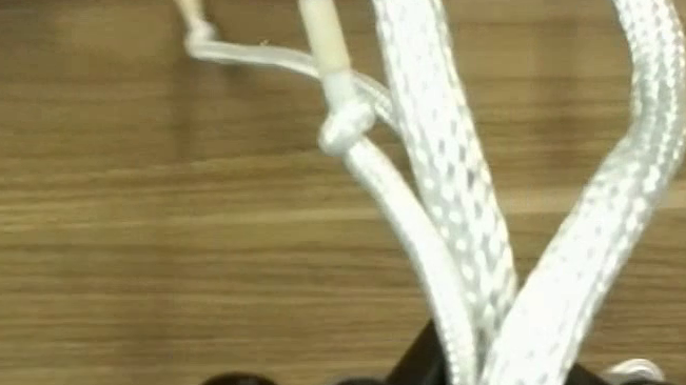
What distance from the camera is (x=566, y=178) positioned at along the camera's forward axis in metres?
0.33

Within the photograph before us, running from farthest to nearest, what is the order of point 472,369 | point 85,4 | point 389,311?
point 389,311 > point 85,4 > point 472,369

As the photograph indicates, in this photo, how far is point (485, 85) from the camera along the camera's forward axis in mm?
321

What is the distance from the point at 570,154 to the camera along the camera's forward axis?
0.33 meters

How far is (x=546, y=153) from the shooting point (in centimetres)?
32.7

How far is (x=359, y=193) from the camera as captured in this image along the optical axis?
32.6 centimetres

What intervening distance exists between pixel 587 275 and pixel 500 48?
0.20m

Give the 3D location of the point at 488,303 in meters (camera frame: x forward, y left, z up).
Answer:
(0.144, -0.027, -0.021)

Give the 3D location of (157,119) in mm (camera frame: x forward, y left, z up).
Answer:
(316, 76, 29)

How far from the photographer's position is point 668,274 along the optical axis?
1.116 ft

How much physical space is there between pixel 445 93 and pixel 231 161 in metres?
0.18

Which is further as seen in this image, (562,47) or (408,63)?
(562,47)

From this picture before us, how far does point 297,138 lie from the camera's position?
1.052 ft

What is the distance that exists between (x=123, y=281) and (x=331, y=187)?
98 mm

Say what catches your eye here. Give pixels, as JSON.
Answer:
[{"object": "rope", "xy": [435, 113]}]

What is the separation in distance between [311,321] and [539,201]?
0.11 meters

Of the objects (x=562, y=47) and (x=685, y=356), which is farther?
(x=685, y=356)

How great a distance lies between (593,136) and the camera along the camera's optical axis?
0.33 metres
